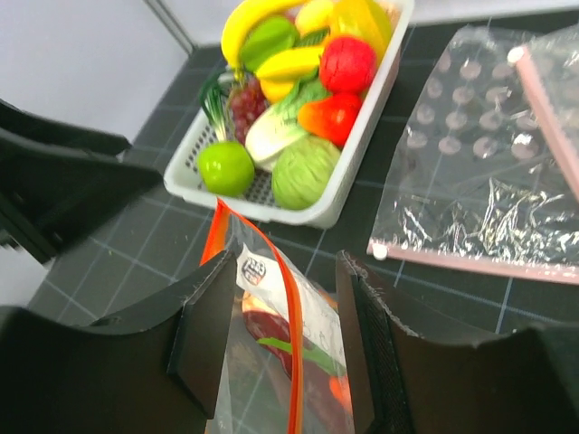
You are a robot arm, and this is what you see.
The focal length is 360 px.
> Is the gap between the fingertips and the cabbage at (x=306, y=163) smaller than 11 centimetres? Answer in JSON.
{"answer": false}
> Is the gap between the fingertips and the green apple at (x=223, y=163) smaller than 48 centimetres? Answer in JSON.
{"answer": true}
